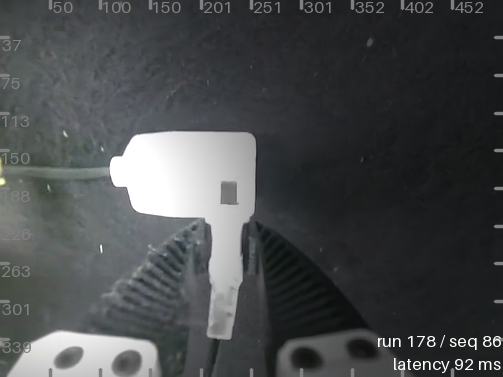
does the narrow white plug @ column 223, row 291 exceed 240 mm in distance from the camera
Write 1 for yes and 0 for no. 0
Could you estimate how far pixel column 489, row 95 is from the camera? 117 mm
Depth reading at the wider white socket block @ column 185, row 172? 127 mm
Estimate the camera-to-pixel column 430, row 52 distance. 111 mm
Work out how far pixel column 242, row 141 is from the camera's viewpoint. 126 mm
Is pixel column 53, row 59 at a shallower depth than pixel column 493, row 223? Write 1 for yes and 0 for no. 1
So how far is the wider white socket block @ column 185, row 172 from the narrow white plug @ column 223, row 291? 44 mm
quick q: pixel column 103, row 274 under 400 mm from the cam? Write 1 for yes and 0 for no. 1
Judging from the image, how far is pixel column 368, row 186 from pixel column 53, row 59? 123 mm
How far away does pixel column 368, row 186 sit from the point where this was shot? 141 mm
